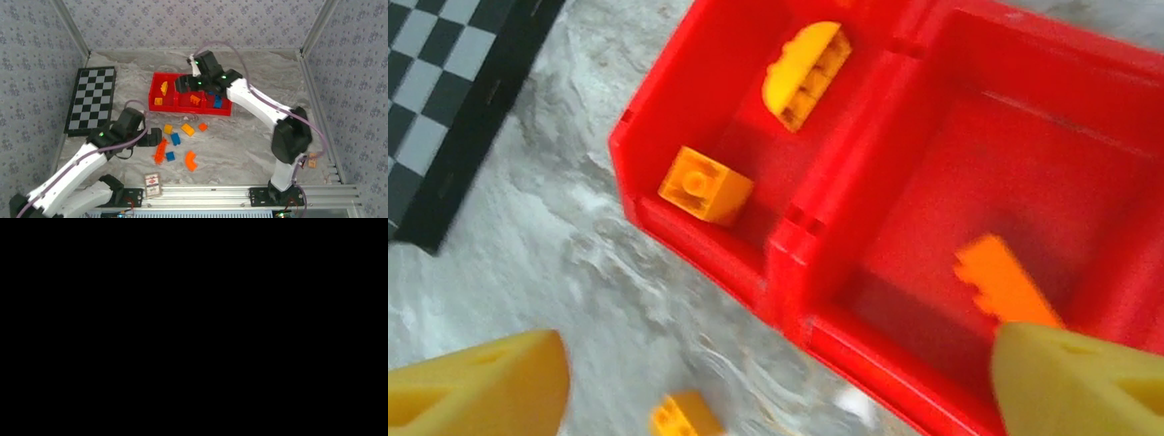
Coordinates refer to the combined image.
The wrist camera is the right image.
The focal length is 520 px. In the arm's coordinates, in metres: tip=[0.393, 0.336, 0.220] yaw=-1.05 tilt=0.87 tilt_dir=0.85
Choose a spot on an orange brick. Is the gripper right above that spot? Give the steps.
Orange brick: pixel (1001, 282)
Spot straight below the gripper: (918, 352)
Offset right in the picture ≈ 0.042 m
Offset up in the picture ≈ 0.028 m
Picture right, in the arm's axes = (cos(yaw), sin(yaw)) = (cos(-1.05), sin(-1.05)) = (0.498, -0.867)
Picture up, in the arm's axes = (-sin(yaw), cos(yaw)) = (0.867, 0.498)
Move = offset right × picture right + offset up × picture up = 0.042 × (0.498, -0.867) + 0.028 × (0.867, 0.498) = (0.045, -0.022) m
Goal = tip + move = (0.393, 0.336) + (0.045, -0.022) = (0.438, 0.314) m
Distance to move = √(0.045² + (-0.022)²) = 0.050 m
Lined up (within 0.02 m)? 0.050 ≥ 0.02, so no
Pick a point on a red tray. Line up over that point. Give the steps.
Red tray: pixel (696, 236)
Spot straight below the gripper: (918, 352)
Offset right in the picture ≈ -0.104 m
Offset up in the picture ≈ 0.061 m
Picture right, in the arm's axes = (cos(yaw), sin(yaw)) = (cos(-1.05), sin(-1.05)) = (0.498, -0.867)
Picture up, in the arm's axes = (-sin(yaw), cos(yaw)) = (0.867, 0.498)
Move = offset right × picture right + offset up × picture up = -0.104 × (0.498, -0.867) + 0.061 × (0.867, 0.498) = (0.001, 0.121) m
Goal = tip + move = (0.393, 0.336) + (0.001, 0.121) = (0.394, 0.457) m
Distance to move = √(0.001² + 0.121²) = 0.121 m
Lined up already (within 0.02 m)? 0.121 ≥ 0.02, so no
